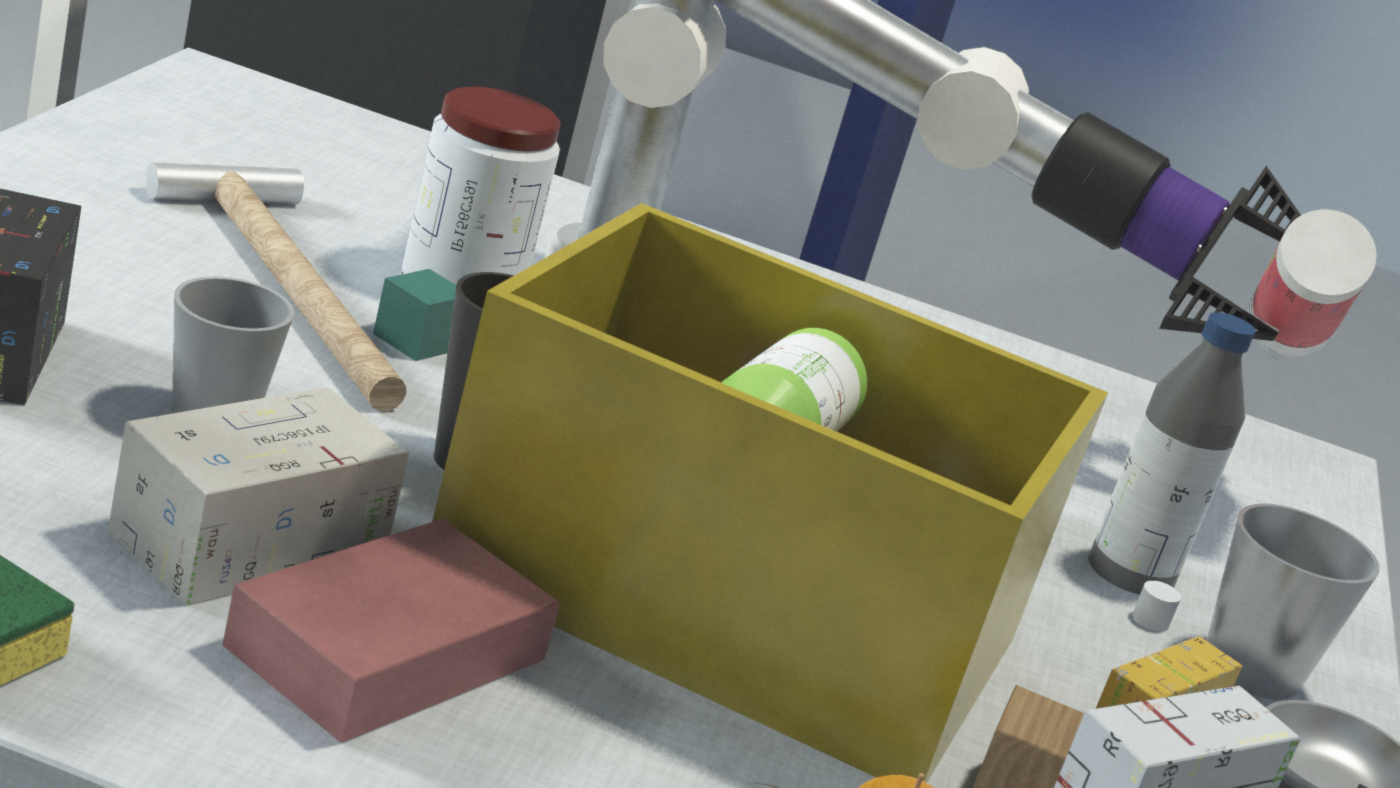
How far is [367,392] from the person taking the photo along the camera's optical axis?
1.302 m

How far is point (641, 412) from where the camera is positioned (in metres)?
1.081

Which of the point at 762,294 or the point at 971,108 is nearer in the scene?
the point at 762,294

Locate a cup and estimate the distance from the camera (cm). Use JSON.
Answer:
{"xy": [223, 350], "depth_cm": 119.4}

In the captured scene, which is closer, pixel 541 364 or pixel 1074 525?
pixel 541 364

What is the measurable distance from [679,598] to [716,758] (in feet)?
0.287

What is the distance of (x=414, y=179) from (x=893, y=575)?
74.5 centimetres

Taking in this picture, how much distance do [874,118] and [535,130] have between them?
6.200 feet

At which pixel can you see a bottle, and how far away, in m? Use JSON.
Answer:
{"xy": [1312, 281], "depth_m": 1.370}

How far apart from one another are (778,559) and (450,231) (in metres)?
0.465

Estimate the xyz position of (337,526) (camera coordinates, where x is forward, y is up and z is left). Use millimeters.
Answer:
(1122, -71, 193)

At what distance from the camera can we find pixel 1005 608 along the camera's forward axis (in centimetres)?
112.7

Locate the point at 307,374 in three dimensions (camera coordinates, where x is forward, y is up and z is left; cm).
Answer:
(133.0, 1.2, 24.8)

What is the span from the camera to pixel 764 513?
3.518ft

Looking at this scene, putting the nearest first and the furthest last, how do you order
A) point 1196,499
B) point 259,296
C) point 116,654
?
point 116,654, point 259,296, point 1196,499

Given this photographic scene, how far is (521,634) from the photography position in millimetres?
1082

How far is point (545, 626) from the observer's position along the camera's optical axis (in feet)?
3.597

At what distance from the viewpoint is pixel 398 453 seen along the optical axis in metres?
1.129

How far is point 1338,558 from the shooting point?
1299 millimetres
